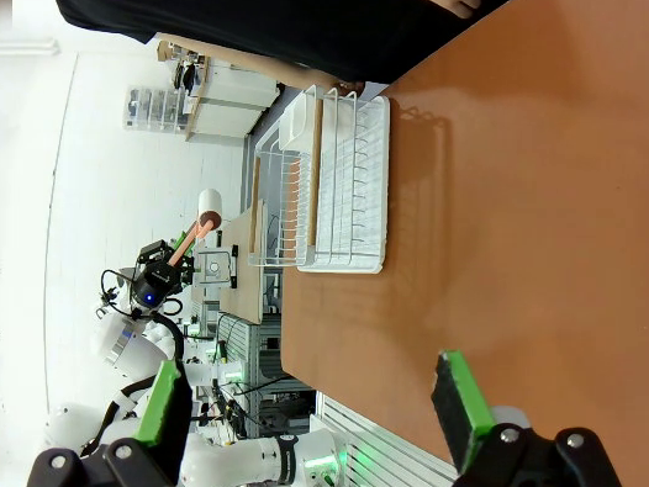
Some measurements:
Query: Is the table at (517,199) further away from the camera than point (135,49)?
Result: Nope
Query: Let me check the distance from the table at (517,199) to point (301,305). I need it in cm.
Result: It comes to 75.8 centimeters.
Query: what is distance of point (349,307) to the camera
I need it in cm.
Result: It's about 88.9 centimeters away.
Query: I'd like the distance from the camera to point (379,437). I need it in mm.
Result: It's roughly 782 millimeters from the lens.
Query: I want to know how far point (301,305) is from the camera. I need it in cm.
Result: 115.7 centimeters, roughly.
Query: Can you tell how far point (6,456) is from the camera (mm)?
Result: The depth is 2510 millimeters.
